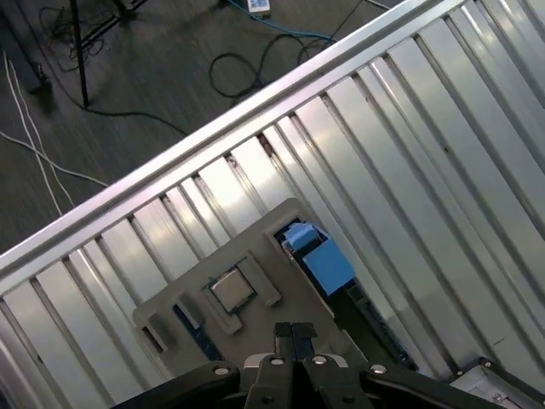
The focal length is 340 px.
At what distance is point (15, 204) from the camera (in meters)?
1.180

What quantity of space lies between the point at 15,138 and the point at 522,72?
4.715ft

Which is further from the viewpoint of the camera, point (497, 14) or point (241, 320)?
point (497, 14)

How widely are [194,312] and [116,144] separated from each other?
3.383 feet

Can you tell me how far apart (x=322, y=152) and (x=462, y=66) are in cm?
18.0

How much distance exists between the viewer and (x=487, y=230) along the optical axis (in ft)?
1.170

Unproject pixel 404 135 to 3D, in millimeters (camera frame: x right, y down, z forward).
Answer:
(143, -77, 359)

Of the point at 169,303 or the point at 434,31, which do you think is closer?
the point at 169,303

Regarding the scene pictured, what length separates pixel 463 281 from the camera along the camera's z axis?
0.354 m

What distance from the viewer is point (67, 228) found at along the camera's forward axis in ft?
1.134

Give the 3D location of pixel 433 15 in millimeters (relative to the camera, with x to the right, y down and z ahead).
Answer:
(176, -208, 361)

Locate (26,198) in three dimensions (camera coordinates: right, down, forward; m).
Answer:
(-0.860, -0.033, 1.180)

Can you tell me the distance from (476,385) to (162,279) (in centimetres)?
33.8

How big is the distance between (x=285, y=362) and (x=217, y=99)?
1.183 m

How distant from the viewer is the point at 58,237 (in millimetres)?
347

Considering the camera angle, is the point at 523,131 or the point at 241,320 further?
the point at 523,131

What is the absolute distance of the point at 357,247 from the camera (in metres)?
0.355

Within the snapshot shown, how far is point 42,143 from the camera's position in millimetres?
1184

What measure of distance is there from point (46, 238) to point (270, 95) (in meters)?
0.275

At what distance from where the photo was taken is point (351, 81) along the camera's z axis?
1.176 feet

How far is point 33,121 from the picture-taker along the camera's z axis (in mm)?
1185
